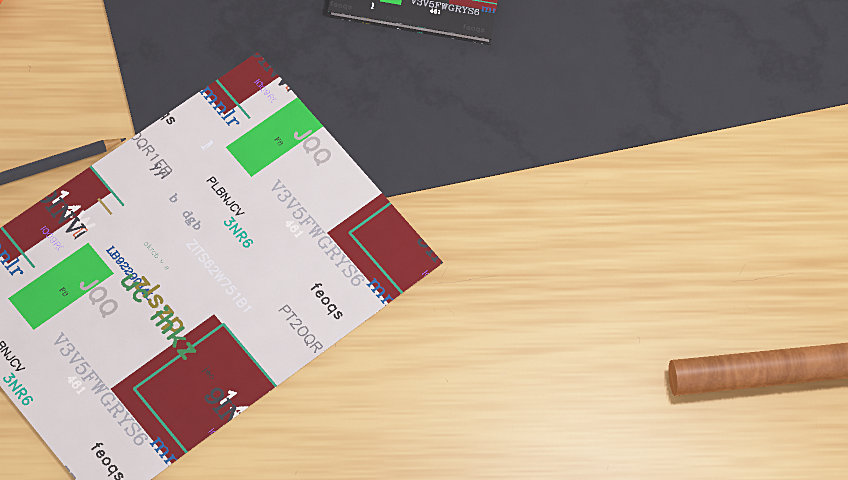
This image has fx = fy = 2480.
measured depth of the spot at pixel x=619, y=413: 1.71 metres
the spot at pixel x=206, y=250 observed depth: 1.73 metres
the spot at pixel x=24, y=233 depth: 1.72 metres
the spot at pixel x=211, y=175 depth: 1.75 metres
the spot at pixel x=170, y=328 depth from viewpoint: 1.70 metres
